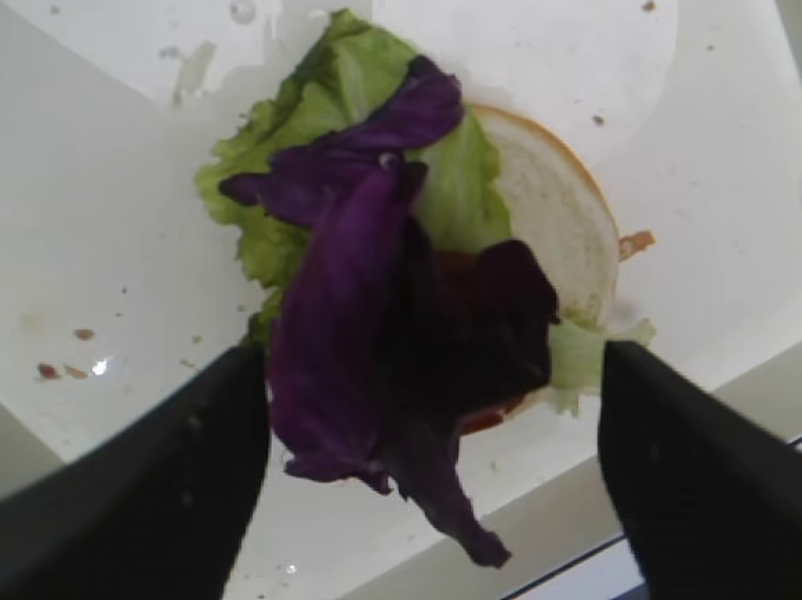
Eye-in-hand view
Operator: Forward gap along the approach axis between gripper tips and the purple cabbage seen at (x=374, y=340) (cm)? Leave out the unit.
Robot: 1.2
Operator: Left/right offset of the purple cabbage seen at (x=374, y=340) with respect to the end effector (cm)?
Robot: left by 1.2
